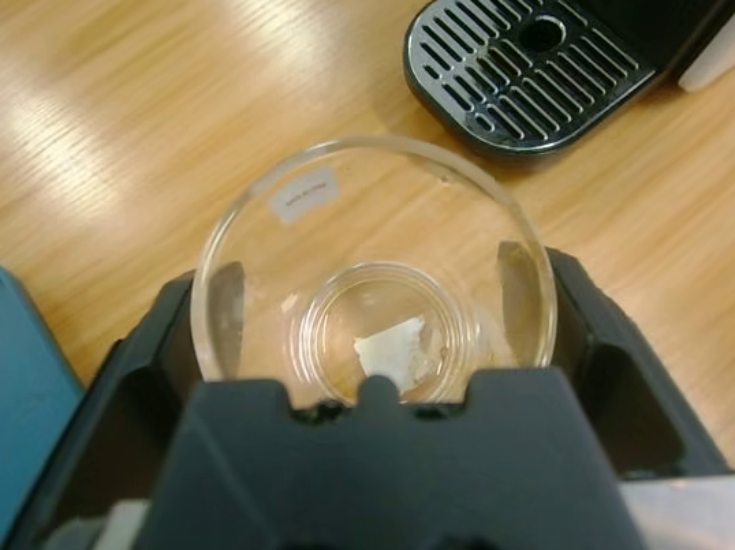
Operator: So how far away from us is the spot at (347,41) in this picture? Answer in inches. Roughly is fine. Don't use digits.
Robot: eight inches
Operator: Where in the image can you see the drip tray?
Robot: (528,62)
